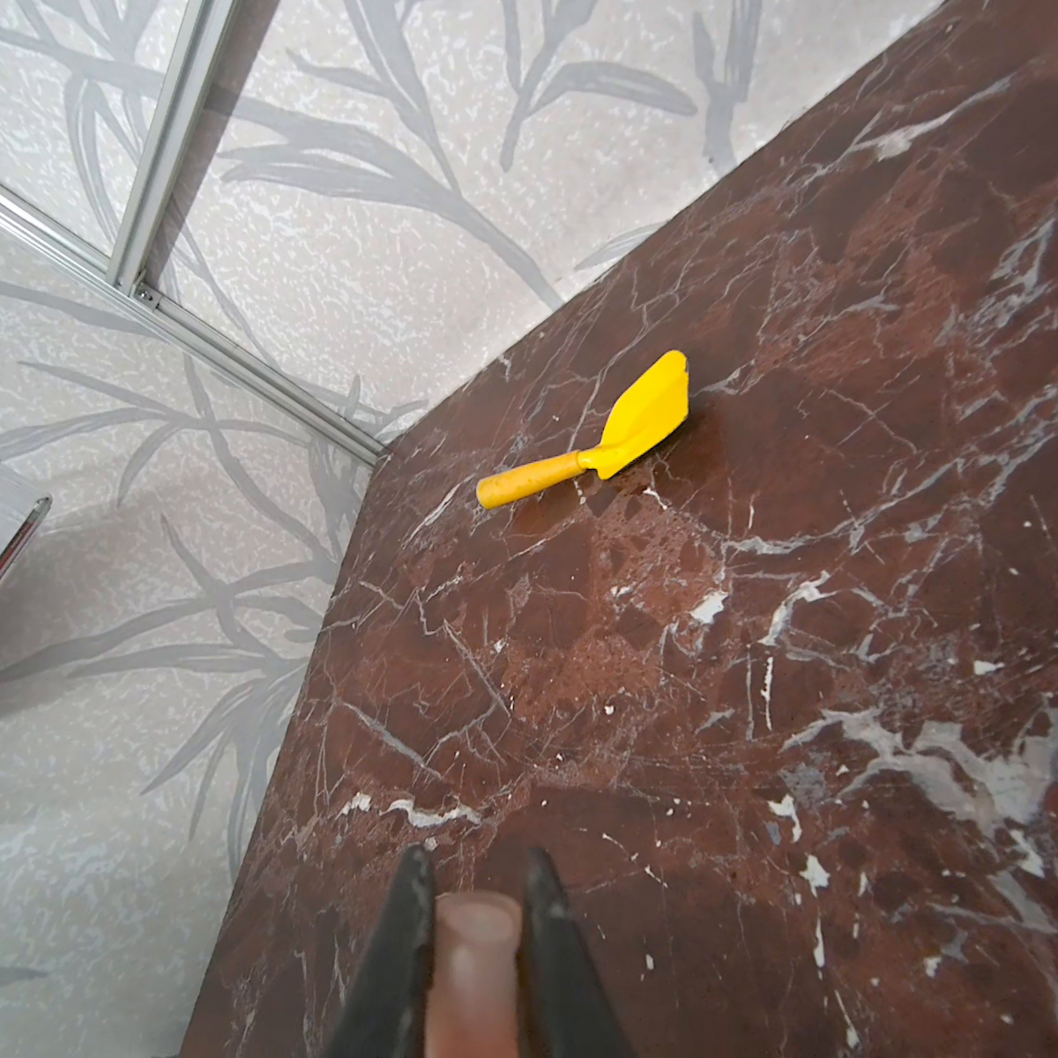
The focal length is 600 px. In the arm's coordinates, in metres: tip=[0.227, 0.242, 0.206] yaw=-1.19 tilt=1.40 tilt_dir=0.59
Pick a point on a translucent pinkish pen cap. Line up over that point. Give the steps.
Translucent pinkish pen cap: at (473, 958)
Where the gripper would land: (484, 881)
Offset right in the image: about -0.003 m
Offset up in the image: about -0.010 m
Image right, in the arm's axes = (cos(yaw), sin(yaw)) = (cos(-1.19), sin(-1.19)) = (0.372, -0.928)
Image up, in the arm's axes = (-sin(yaw), cos(yaw)) = (0.928, 0.372)
Move = offset right * image right + offset up * image up = -0.003 * (0.372, -0.928) + (-0.010) * (0.928, 0.372) = (-0.010, -0.001) m
Goal = tip + move = (0.227, 0.242) + (-0.010, -0.001) = (0.217, 0.241) m
Length of the move = sqrt((-0.010)^2 + (-0.001)^2) = 0.010 m
Lined up to begin with (within 0.02 m)? 0.010 < 0.02, so yes
